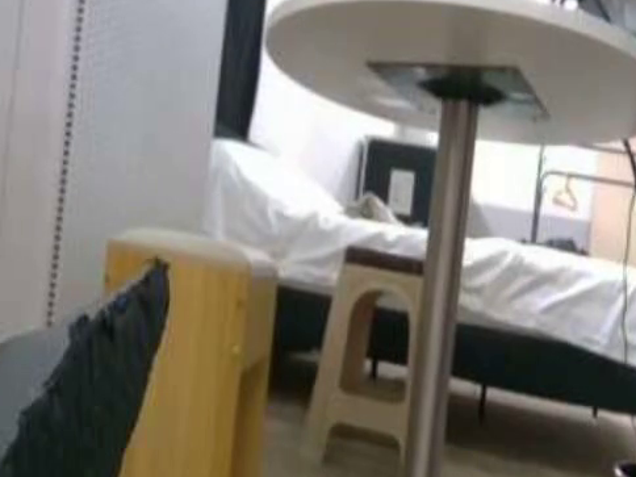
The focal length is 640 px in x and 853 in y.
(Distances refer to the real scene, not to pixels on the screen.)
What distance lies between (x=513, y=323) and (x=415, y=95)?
2.702ft

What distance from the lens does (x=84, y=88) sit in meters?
1.374

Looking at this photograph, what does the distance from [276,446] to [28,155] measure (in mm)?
900

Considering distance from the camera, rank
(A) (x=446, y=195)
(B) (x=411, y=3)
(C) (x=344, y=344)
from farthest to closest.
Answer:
(C) (x=344, y=344)
(A) (x=446, y=195)
(B) (x=411, y=3)

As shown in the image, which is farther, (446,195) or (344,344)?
(344,344)

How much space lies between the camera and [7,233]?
4.282 feet

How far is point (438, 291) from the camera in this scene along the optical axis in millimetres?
1212

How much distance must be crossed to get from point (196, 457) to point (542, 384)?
1.135m

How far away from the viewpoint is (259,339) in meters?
1.233

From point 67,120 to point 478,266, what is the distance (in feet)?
3.696

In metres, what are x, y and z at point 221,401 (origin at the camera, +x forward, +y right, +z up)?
(1.054, -0.155, -0.201)

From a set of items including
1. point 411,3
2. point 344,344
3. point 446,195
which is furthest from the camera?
point 344,344

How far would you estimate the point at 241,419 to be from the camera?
129.4 centimetres

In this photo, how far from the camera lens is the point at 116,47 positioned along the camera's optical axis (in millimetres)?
1444

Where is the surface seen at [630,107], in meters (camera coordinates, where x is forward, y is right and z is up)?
(1.015, 0.514, 0.163)

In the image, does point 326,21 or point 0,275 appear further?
point 0,275

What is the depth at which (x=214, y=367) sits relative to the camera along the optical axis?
1.044 meters

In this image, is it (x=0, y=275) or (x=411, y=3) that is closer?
(x=411, y=3)

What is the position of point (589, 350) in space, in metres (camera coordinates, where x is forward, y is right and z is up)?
(1.747, 0.777, -0.239)

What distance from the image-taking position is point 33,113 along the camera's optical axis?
4.324 ft

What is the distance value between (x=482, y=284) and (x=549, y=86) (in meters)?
0.895

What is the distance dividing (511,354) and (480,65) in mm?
1008

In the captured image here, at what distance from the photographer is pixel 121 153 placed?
59.29 inches
